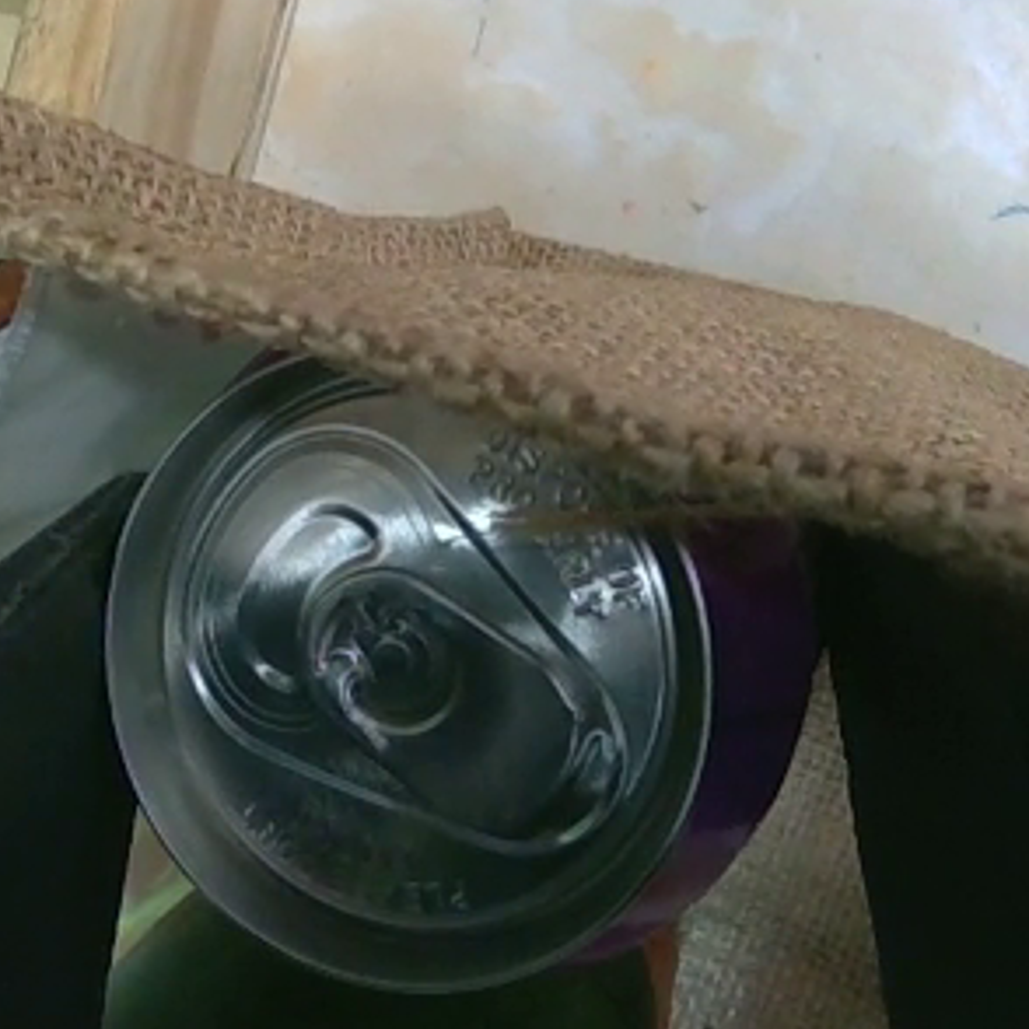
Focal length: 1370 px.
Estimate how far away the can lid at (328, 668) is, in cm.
11.9
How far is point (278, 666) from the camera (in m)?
0.116
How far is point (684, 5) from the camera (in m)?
0.222
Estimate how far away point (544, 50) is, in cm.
22.9
